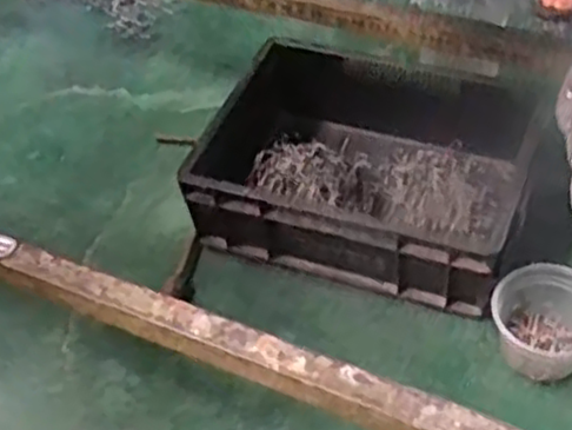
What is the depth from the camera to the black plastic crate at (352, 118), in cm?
93.6
